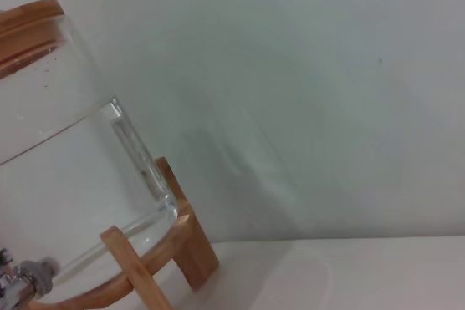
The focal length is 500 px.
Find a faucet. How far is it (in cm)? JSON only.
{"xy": [28, 281], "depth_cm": 40.6}
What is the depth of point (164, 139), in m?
0.605
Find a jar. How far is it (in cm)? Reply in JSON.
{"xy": [67, 171], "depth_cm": 40.2}
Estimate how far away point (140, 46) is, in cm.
55.0
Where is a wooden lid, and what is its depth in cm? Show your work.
Location: (12, 38)
Endpoints: (1, 13), (26, 65)
Apparent span = sqrt((26 - 1)^2 + (65 - 13)^2) = 58 px
Actual span: about 4.1 cm
Distance from the camera = focal length * actual span / apparent span = 500 * 4.1 / 58 = 35.3 cm
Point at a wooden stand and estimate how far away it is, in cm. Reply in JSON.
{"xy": [193, 261], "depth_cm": 55.1}
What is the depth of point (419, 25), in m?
0.374
